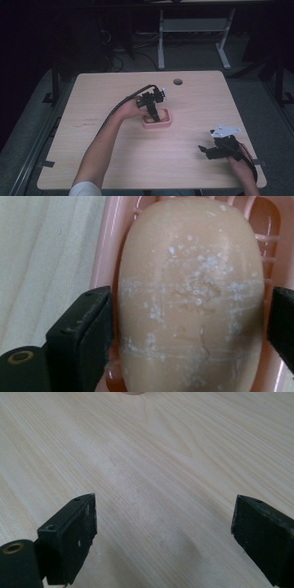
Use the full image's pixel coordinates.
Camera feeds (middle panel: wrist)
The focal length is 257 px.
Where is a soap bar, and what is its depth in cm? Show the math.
Location: (190, 311)
Edges: (118, 311), (262, 311)
Apparent span = 262 − 118 = 144 px
Actual span ≈ 4.6 cm
Distance = focal length × actual span / apparent span = 257 × 4.6 / 144 = 8.2 cm
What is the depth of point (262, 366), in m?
0.106
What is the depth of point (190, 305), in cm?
7.8
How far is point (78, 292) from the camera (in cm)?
13.4
